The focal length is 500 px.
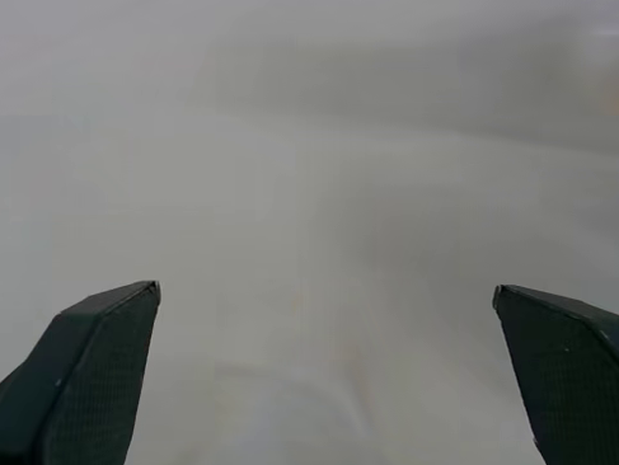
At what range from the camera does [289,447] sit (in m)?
0.144

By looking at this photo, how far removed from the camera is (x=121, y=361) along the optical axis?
78 millimetres

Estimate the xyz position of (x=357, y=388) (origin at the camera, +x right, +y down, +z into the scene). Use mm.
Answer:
(15, 48, 153)

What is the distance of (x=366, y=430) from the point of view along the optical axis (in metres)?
0.146

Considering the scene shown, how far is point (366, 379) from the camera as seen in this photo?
154 mm

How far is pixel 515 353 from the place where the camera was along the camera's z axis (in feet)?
0.314

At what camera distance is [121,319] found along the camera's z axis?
0.256ft

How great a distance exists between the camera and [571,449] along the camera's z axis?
0.075m

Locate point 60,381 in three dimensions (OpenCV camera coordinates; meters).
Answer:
(-0.031, 0.018, 0.060)

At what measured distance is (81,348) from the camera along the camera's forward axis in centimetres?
6.5

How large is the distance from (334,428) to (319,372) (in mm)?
18

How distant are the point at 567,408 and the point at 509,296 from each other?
0.091ft

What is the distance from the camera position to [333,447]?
14.4 cm

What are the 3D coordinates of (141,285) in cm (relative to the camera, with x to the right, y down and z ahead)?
(-3.2, 1.0, 9.5)
